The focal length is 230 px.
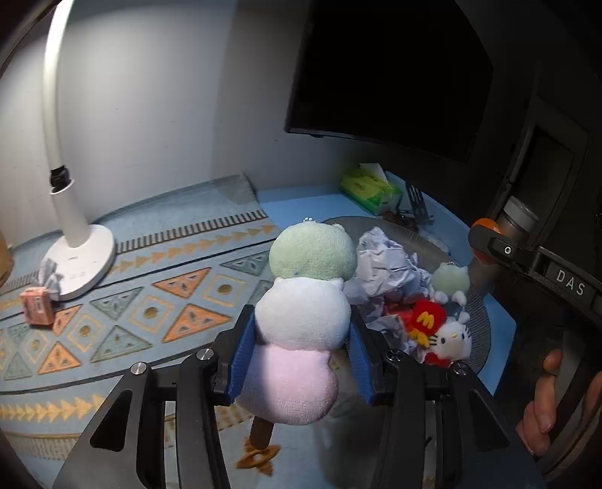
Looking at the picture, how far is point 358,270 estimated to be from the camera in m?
0.235

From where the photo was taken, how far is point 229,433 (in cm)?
15.3

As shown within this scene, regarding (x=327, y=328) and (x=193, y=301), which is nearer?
(x=327, y=328)

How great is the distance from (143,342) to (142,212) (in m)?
0.259

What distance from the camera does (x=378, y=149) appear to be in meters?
0.596

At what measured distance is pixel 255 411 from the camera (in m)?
0.084

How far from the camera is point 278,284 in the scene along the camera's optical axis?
0.382 feet

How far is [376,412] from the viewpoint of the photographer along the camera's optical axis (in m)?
0.188

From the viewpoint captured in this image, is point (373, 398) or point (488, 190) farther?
point (488, 190)

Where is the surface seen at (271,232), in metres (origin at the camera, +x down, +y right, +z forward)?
(-0.031, -0.046, 0.386)

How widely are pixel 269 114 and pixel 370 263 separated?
0.342 metres

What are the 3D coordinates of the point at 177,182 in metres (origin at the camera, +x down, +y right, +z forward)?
(-0.128, -0.225, 0.374)

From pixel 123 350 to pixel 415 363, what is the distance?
0.882 feet

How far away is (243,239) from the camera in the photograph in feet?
1.186

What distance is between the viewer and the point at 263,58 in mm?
300

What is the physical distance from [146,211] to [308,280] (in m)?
0.382

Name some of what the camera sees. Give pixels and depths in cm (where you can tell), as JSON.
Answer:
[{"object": "dark screen", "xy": [387, 71], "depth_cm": 32.0}, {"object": "white desk lamp", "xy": [81, 259]}, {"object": "small pink carton", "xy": [38, 308]}, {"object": "patterned cloth", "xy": [151, 285], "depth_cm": 25.6}, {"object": "white cat plush", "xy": [452, 340], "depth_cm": 19.4}, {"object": "green tissue pack", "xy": [370, 186], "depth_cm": 51.0}]

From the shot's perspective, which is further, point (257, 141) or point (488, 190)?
point (488, 190)
